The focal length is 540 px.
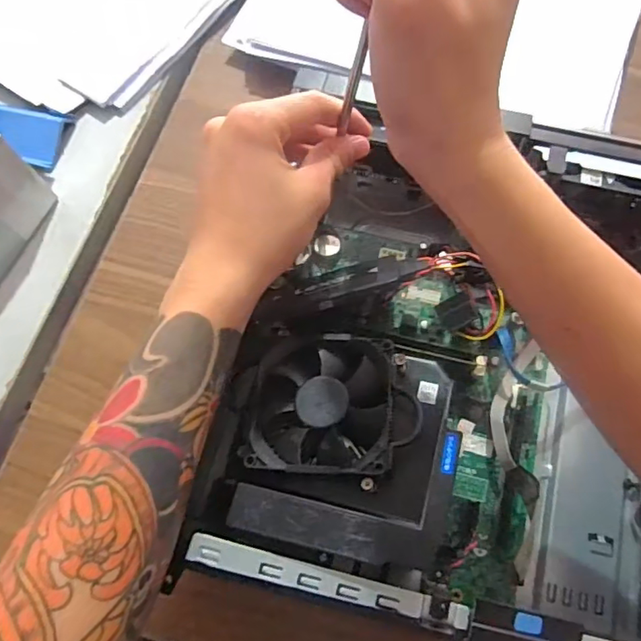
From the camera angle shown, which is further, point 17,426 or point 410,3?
point 17,426

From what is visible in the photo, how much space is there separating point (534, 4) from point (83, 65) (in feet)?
1.37

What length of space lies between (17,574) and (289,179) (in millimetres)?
208

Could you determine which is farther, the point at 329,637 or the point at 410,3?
the point at 329,637

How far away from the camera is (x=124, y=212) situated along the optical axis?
456mm

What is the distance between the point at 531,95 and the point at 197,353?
39.3 cm

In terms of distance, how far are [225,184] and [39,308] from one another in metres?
0.23

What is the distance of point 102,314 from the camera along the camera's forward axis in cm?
43.1

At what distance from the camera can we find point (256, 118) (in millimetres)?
271

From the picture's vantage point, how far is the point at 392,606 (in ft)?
0.84

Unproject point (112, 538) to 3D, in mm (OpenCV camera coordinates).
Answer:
(-84, 91, 232)

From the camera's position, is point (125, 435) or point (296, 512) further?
point (296, 512)

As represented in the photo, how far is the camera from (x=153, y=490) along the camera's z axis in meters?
0.24

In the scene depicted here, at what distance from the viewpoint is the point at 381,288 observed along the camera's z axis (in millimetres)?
328

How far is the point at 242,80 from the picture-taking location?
1.622 feet

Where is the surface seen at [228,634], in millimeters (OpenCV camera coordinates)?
(-56, 199, 345)

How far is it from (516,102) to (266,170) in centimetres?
30.8

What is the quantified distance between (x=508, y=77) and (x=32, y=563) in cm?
50.9

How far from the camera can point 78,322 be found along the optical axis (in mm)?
425

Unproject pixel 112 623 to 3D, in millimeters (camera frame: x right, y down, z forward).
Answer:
(-84, 125, 230)

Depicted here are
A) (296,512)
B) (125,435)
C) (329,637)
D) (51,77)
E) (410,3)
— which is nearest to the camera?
(410,3)

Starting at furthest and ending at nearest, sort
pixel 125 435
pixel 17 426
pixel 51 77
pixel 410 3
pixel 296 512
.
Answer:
1. pixel 51 77
2. pixel 17 426
3. pixel 296 512
4. pixel 125 435
5. pixel 410 3

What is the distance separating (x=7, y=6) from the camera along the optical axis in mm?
527
